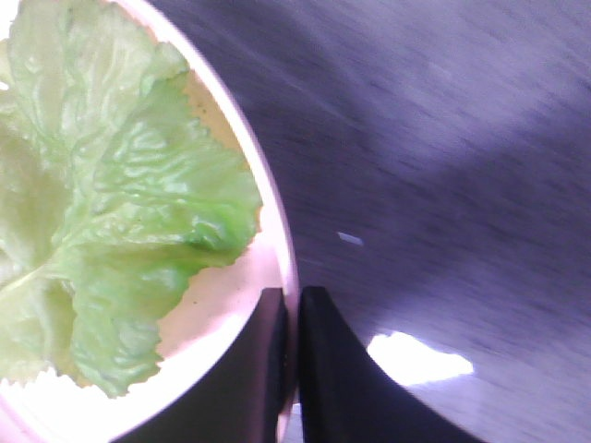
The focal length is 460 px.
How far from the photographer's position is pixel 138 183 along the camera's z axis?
118mm

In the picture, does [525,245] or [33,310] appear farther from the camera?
[525,245]

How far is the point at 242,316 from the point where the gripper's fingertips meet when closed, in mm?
23

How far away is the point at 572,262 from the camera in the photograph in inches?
6.05

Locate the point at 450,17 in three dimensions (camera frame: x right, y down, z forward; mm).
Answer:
(52, -63, 155)

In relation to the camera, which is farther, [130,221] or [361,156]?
[361,156]

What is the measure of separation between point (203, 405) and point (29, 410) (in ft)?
0.445

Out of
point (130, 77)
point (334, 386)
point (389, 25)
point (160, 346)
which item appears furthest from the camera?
point (389, 25)

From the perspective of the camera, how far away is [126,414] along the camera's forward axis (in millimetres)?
153

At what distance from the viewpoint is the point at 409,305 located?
0.557 feet

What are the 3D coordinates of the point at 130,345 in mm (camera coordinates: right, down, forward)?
(-42, 36, 120)

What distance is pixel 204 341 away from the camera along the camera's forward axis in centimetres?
14.1

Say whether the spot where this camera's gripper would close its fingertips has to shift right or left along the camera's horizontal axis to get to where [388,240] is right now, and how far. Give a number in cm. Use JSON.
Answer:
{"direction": "right", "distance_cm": 3.4}

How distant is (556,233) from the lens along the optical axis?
0.154 metres

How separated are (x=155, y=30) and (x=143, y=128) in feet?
0.080

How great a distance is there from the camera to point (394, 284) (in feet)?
0.560

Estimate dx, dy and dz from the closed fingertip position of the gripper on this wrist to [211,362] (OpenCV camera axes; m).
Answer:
(-0.026, 0.017, 0.021)

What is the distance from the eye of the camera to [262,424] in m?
0.063

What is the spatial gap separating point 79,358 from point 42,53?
8.3 centimetres

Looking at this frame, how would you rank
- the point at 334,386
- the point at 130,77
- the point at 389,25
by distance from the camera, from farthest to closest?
the point at 389,25 > the point at 130,77 > the point at 334,386

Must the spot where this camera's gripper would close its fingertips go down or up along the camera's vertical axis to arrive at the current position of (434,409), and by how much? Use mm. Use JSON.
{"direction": "down", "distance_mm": 41}

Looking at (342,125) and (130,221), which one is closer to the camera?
(130,221)

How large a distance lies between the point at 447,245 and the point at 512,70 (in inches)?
2.43

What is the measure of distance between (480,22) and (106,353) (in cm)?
15.1

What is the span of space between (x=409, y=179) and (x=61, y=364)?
124mm

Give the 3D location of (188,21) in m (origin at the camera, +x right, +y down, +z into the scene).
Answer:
(-0.042, -0.073, 0.182)

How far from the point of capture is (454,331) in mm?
165
